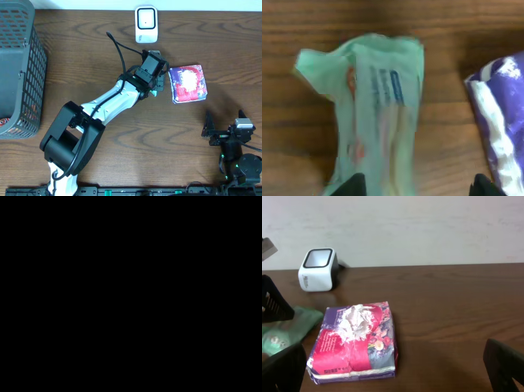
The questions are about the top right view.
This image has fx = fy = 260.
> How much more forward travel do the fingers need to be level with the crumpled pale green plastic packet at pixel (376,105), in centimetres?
3.0 centimetres
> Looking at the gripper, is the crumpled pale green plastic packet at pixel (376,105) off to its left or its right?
Left
